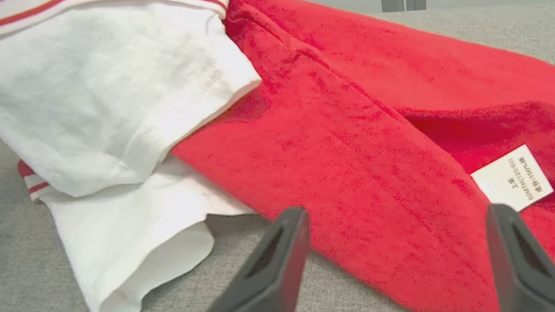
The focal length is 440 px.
From the camera's viewpoint, the farther of pixel (410,111) and pixel (76,129) is pixel (76,129).
Pixel (171,0) lies at a distance from pixel (156,39) of about 2.2 centimetres.
By my estimate, pixel (23,257) is 27.2 centimetres from the camera.
The photo places pixel (211,244) at a depth of 23.9 centimetres.
